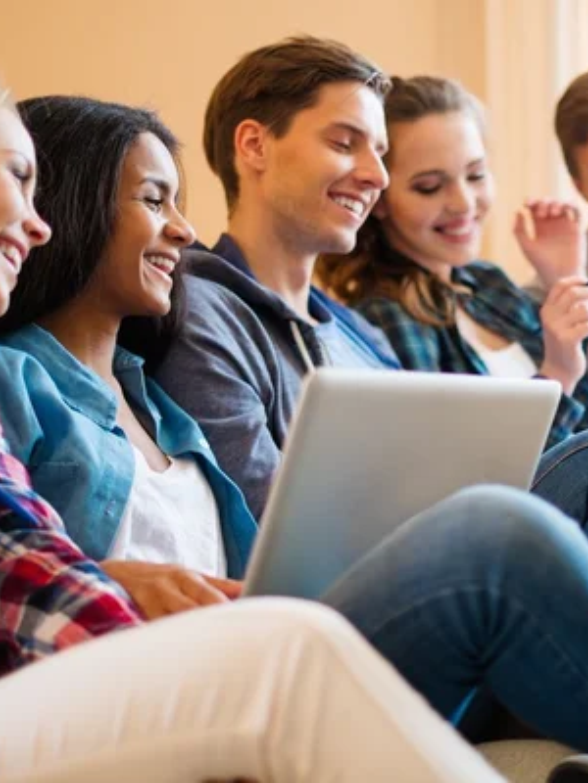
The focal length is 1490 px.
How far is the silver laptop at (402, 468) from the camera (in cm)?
116.9
